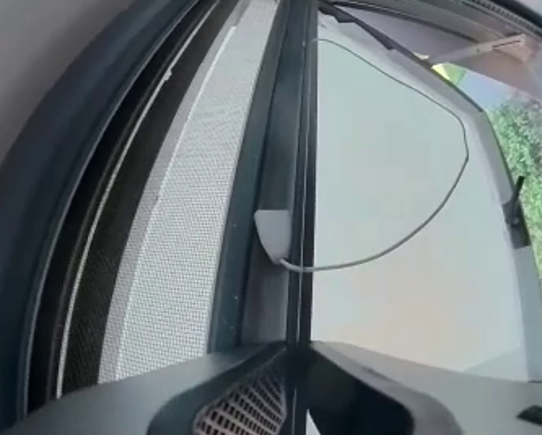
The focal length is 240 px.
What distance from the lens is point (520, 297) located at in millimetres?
393

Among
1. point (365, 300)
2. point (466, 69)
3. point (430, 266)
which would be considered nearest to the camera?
point (365, 300)

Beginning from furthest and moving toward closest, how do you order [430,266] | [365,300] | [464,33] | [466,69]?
1. [466,69]
2. [464,33]
3. [430,266]
4. [365,300]

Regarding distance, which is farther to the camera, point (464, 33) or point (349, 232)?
point (464, 33)

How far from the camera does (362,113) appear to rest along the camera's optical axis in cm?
39.3

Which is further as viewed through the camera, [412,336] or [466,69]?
[466,69]

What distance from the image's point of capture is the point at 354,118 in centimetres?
37.8

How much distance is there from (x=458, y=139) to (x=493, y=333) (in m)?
0.47

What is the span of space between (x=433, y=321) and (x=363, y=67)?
1.700ft

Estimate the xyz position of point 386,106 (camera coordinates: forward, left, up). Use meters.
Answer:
(0.432, -0.226, 0.223)

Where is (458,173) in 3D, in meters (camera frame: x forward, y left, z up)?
(0.449, -0.412, 0.100)

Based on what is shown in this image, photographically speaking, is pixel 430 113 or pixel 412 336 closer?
pixel 412 336

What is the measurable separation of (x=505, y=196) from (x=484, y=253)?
244 millimetres

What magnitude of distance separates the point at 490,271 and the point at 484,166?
1.055 feet

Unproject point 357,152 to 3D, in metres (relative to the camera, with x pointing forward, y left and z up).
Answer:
(0.350, -0.129, 0.100)

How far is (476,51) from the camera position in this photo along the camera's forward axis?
440mm

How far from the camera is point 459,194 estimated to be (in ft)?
1.39

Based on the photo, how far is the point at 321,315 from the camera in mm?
251

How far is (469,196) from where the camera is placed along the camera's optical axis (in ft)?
1.43

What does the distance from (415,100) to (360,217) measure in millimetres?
406

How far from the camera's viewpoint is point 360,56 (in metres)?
0.48

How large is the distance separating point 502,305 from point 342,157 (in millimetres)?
458

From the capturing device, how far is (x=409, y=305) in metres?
0.29
